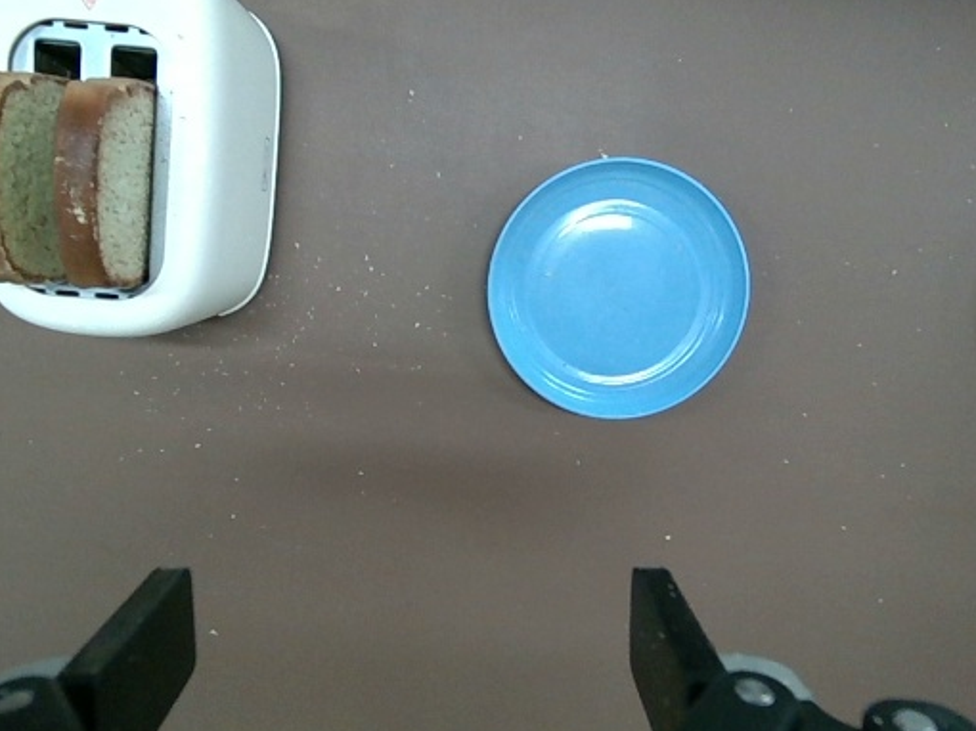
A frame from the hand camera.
The along-axis distance from the fingertips to the blue plate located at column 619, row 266 works out to 41.7 centimetres.
The gap from the gripper tips to the bread slice located at column 104, row 123 is around 27.4 centimetres.
Relative to the gripper, the blue plate is on the right.
Looking through the wrist camera, the vertical separation between the gripper's forward line and the blue plate is 5.4 centimetres up.
